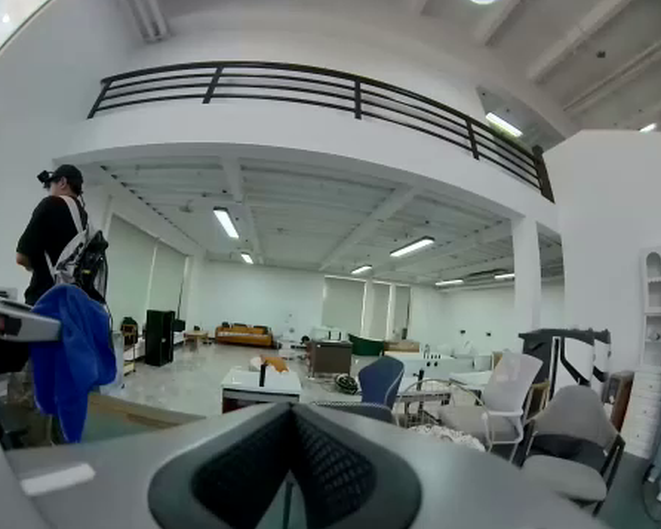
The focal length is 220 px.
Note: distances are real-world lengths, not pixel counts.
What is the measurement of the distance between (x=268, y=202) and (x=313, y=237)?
1.78 meters

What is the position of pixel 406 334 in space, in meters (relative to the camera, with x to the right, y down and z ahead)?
(2.419, 2.106, 6.721)

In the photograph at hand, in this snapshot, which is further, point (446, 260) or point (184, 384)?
point (446, 260)

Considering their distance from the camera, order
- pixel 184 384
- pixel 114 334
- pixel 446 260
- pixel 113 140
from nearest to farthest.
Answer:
pixel 113 140 → pixel 114 334 → pixel 184 384 → pixel 446 260

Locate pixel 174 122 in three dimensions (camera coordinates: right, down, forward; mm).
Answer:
(-1351, -1362, 1606)

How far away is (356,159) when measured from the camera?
1916 mm

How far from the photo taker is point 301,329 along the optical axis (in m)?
6.30

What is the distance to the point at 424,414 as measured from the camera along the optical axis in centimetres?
198.1

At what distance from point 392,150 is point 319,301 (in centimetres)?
503.8

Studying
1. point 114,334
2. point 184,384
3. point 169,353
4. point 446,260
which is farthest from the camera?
point 446,260

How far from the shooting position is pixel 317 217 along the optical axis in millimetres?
3775

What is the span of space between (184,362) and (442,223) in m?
5.50

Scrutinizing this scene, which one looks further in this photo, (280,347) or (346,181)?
(280,347)

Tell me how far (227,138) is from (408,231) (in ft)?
11.01

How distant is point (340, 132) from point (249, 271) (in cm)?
508.2

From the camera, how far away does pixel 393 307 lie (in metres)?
6.91

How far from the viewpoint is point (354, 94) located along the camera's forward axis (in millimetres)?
2266

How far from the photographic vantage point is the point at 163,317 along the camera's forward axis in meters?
3.42

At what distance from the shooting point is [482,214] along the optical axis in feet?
10.10

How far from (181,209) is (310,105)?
6.776ft

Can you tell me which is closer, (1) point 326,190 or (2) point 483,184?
(2) point 483,184

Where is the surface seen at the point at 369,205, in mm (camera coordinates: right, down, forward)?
(569, -851, 3249)

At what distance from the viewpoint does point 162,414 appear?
1.52 m
